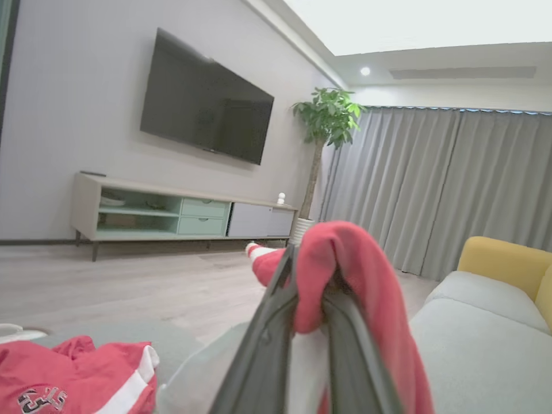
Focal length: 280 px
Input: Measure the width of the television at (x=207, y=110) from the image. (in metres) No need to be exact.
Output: 0.7
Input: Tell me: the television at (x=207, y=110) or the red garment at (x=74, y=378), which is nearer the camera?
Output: red garment
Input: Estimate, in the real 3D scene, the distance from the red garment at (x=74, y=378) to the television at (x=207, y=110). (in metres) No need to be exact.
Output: 2.3
